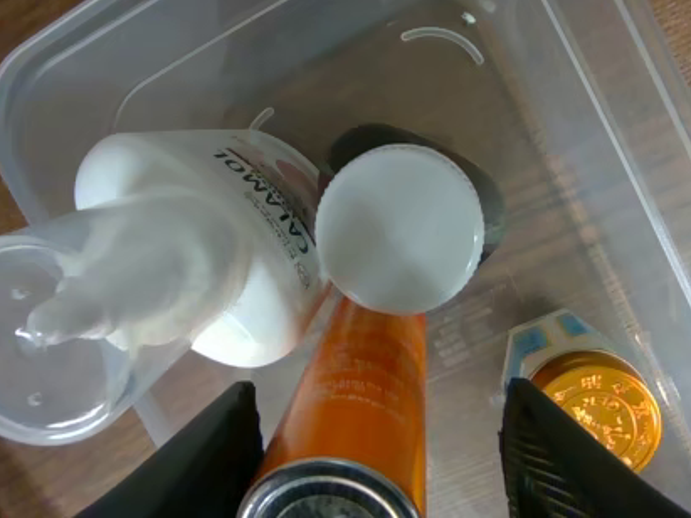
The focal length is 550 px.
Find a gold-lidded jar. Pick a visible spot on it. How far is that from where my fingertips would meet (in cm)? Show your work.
Where the fingertips would meet: at (381, 409), depth ≈ 9.5 cm
Gold-lidded jar: at (599, 404), depth ≈ 16.0 cm
Ahead = object depth - fingertip depth = 16.0 - 9.5 = 6.5 cm
Right of the fingertips ≈ 6.4 cm
Down from the fingertips ≈ 2.2 cm
Distance = √(ahead² + right² + down²) = √(6.5² + 6.4² + 2.2²) = 9.4 cm
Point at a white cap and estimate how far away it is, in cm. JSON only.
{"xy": [400, 229], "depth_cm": 9.4}
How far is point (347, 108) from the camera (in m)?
0.209
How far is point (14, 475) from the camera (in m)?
0.242
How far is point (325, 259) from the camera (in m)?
0.097
